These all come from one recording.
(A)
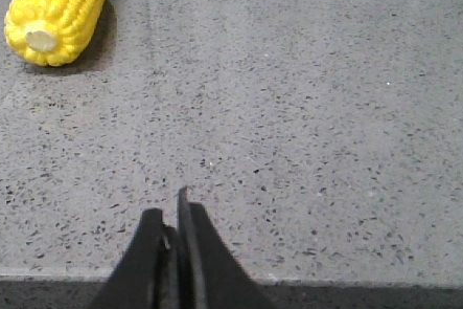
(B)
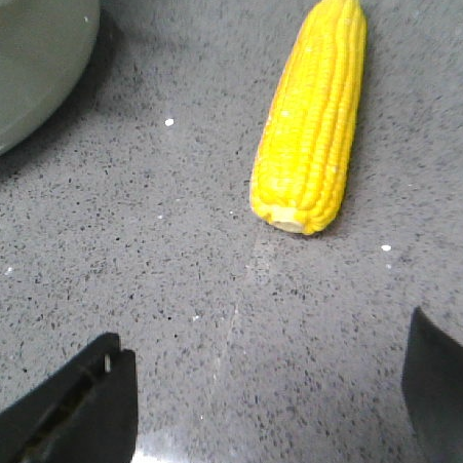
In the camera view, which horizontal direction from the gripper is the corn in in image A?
Left.

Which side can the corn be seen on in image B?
Right.

